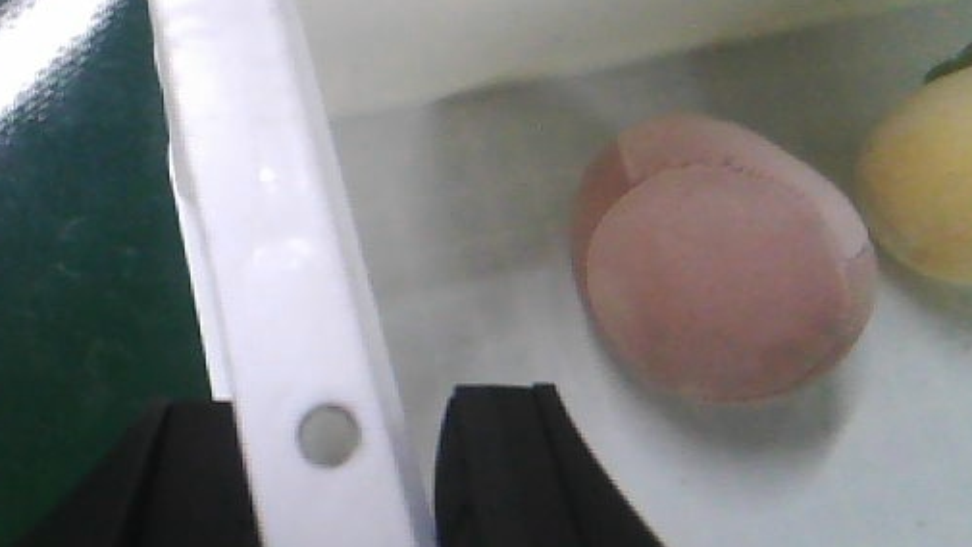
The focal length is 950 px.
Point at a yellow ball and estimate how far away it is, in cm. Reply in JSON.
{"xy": [922, 172], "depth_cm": 28.7}
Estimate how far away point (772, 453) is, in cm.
30.4
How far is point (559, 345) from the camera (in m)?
0.314
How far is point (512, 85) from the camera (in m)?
0.344
